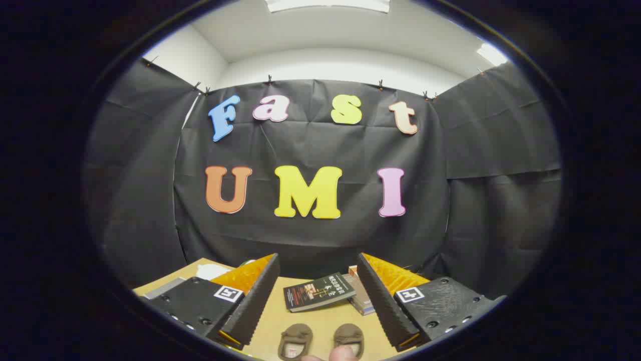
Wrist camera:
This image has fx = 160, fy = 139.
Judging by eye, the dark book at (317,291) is 49.0 cm from the camera.
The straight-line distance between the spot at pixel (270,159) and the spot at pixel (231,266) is 81.8 cm.
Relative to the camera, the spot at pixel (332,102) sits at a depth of 88.6 cm.
